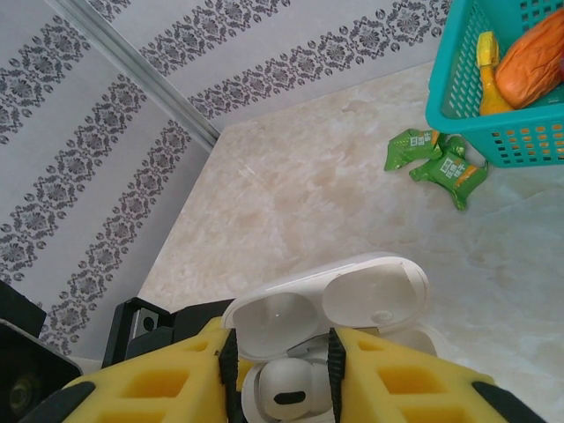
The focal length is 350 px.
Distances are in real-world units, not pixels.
<question>What is the distance between pixel (469, 197) and pixel (100, 229), measured point to point?</question>
<answer>about 62.4cm</answer>
<question>Please compute the straight-line distance between pixel (182, 129) and pixel (498, 107).</question>
<answer>about 65.9cm</answer>
<question>Which one is less deep in the scene, pixel (92, 355) or pixel (498, 107)?</question>
<answer>pixel (498, 107)</answer>
<question>hey which is further back, pixel (182, 129) or pixel (100, 229)</question>
<answer>pixel (182, 129)</answer>
<question>Say whether pixel (469, 197) is located less than 50cm from the camera that shot this.</question>
<answer>yes</answer>
<question>Determine whether pixel (65, 183) is positioned farther from the camera than pixel (152, 74).</question>
<answer>no</answer>
